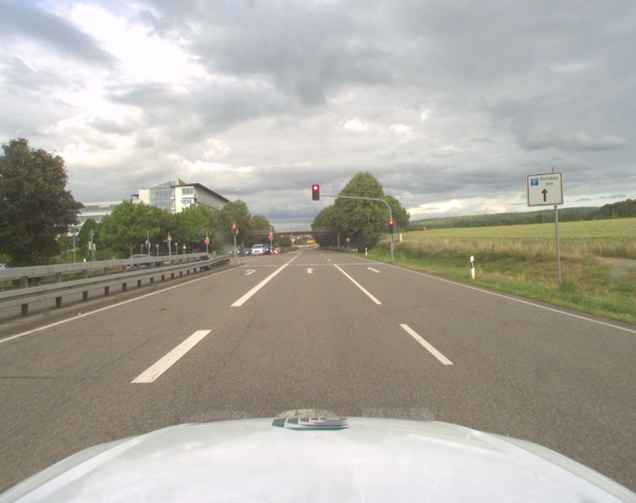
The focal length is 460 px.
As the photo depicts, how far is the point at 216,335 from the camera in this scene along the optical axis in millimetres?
7711

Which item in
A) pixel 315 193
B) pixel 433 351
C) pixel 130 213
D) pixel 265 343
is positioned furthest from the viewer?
pixel 130 213

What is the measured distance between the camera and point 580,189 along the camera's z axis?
545 inches

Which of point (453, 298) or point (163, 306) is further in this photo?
point (453, 298)

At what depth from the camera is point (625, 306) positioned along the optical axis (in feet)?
33.7

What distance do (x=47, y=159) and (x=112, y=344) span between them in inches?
1093

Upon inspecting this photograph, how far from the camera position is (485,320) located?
8.97 m

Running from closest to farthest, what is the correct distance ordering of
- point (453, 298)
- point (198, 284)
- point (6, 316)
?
point (6, 316)
point (453, 298)
point (198, 284)

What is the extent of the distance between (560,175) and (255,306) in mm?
9902

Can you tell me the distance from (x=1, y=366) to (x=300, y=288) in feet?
34.1

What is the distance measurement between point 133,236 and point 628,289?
73074 millimetres

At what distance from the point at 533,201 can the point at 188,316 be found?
10847mm

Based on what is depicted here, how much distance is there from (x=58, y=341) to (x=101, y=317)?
2.44 meters

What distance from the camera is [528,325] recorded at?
8.46 meters

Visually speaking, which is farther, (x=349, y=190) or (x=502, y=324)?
(x=349, y=190)

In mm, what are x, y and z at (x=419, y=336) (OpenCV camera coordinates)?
(1633, 1360, 7561)

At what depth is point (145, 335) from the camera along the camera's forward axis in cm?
790

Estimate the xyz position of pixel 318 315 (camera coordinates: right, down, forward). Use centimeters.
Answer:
(-2, 133, 980)

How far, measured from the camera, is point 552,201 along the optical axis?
14.2 metres

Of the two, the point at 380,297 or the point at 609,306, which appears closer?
the point at 609,306

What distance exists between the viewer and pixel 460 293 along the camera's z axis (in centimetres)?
1387

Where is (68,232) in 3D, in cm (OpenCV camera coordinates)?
(-1890, -145, 3415)

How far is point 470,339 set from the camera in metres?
7.31
